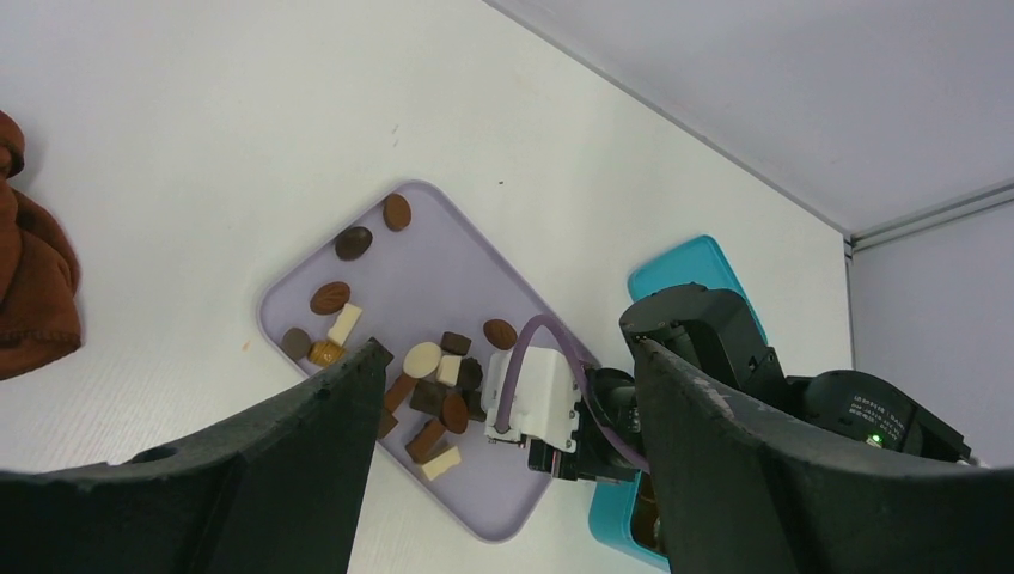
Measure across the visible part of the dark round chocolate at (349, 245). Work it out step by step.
Physical span ≈ 3.5 cm
Edge pixels: (338, 257), (366, 229)
Span in pixels = √((366 − 338)² + (257 − 229)²) = 40 px
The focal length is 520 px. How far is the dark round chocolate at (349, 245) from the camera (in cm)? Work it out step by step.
Distance from the camera = focal length × physical span ÷ span in pixels = 520 × 3.5 ÷ 40 = 45.5 cm
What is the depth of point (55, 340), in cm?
34.2
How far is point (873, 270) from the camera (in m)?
0.93
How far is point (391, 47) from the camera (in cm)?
56.0
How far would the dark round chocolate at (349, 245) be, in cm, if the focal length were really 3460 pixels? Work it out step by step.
Distance from the camera = focal length × physical span ÷ span in pixels = 3460 × 3.5 ÷ 40 = 302.8 cm
